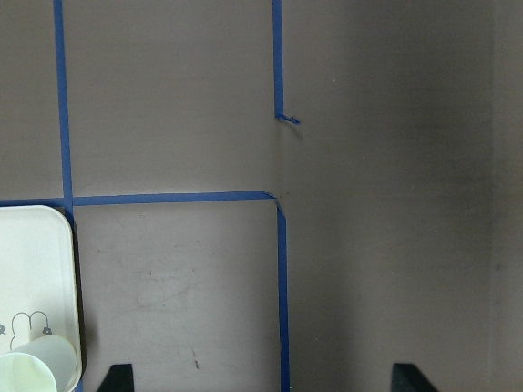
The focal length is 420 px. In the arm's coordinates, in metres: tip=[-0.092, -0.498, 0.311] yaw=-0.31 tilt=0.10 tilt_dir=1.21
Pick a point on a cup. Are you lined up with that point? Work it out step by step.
Cup: pixel (22, 383)
Where the gripper would land: (246, 266)
Error right in the image ≈ -0.252 m
Error up in the image ≈ -0.122 m
Image right, in the arm's axes = (cos(yaw), sin(yaw)) = (cos(-0.31), sin(-0.31)) = (0.952, -0.305)
Image up, in the arm's axes = (-sin(yaw), cos(yaw)) = (0.305, 0.952)
Move = error right × image right + error up × image up = -0.252 × (0.952, -0.305) + (-0.122) × (0.305, 0.952) = (-0.277, -0.039) m
New position = tip + move = (-0.092, -0.498) + (-0.277, -0.039) = (-0.369, -0.537) m
Length of the move = √((-0.277)² + (-0.039)²) = 0.280 m
Lined up (within 0.02 m)? 0.280 ≥ 0.02, so no
